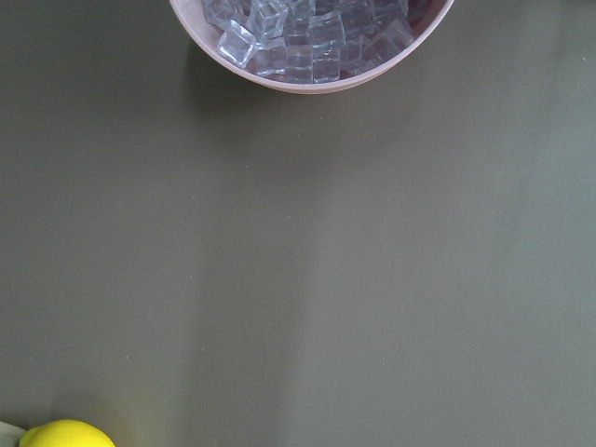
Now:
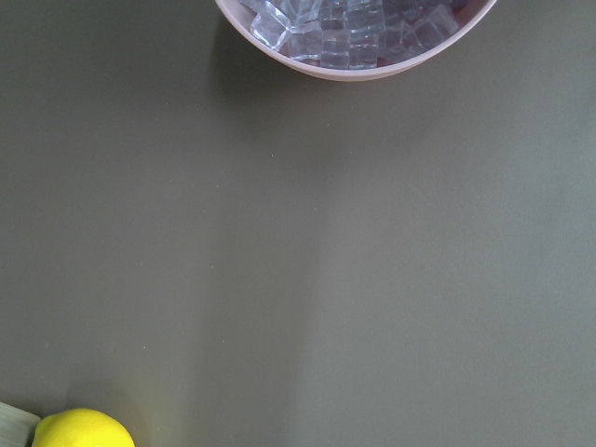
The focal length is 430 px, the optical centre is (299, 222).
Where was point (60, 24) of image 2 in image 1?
[37, 45]
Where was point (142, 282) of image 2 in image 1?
[122, 293]
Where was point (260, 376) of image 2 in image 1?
[240, 382]
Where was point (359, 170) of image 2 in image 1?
[330, 178]
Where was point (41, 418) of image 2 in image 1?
[26, 430]
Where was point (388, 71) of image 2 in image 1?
[350, 83]
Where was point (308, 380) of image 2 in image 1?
[287, 384]
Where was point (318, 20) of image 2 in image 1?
[283, 37]
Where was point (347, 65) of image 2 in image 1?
[312, 79]
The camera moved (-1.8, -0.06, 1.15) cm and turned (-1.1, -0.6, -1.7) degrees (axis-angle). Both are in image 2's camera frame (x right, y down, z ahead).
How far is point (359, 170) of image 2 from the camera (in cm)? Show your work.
In image 1: (330, 178)
Lens distortion: small
Corrected for the turn = (330, 178) rotated by (1.1, 0.6, 1.7) degrees = (336, 171)
Disparity in x = 336 - 359 = -23 px
Pixels from centre = 336 - 299 = 37 px
Depth = (focal length * move right - pixels from centre * move ahead) / disparity = (430 * (-1.8) - 37 * 1.15) / (-23) = (-774 - 42.55) / (-23) = -816.55 / (-23) = 35.5 cm
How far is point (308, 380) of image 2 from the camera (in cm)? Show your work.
In image 1: (287, 384)
Lens distortion: small
Corrected for the turn = (287, 384) rotated by (1.1, 0.6, 1.7) degrees = (287, 374)
Disparity in x = 287 - 308 = -21 px
Pixels from centre = 287 - 299 = -12 px
Depth = (focal length * move right - pixels from centre * move ahead) / disparity = (430 * (-1.8) - (-12) * 1.15) / (-21) = (-774 - (-13.8)) / (-21) = -760.2 / (-21) = 36.2 cm
